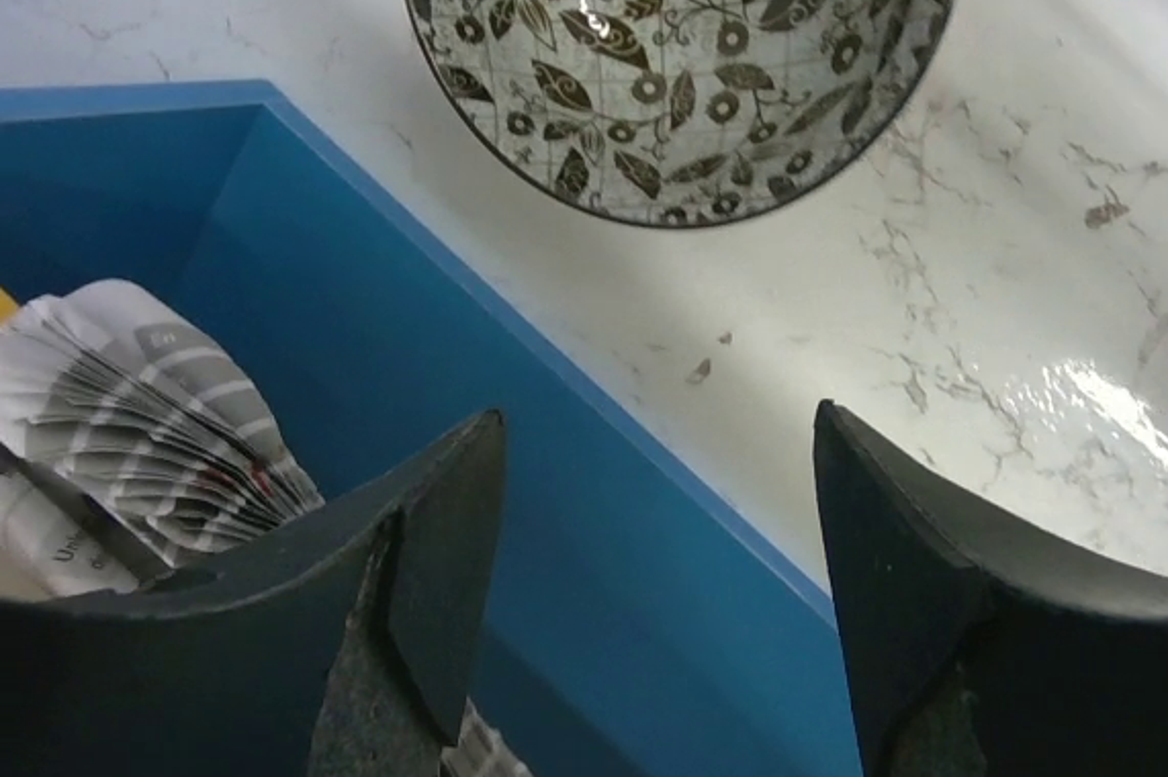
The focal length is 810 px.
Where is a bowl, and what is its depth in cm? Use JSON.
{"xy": [676, 21], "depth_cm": 20.9}
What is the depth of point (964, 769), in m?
0.074
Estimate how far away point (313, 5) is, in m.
0.273
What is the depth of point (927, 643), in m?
0.082
